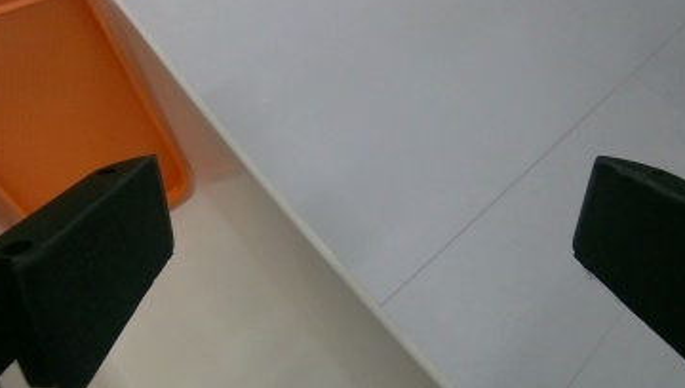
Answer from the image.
Which is the closer of the two, the case at (48,101) or the point at (575,14)?
Answer: the case at (48,101)
Which is the closer of the two, the point at (408,174) or the point at (463,305)?
Answer: the point at (463,305)
Which is the closer of the two, the point at (158,337) or the point at (375,94)?
Answer: the point at (158,337)
What is the distance between the camera and the point at (623,0)?
Answer: 38.0 cm
How far from the camera would you say the point at (684,56) is?
Answer: 34.8 cm
Please compute the straight-line distance between the point at (463,305) and the case at (48,101).
Answer: 22.1 cm
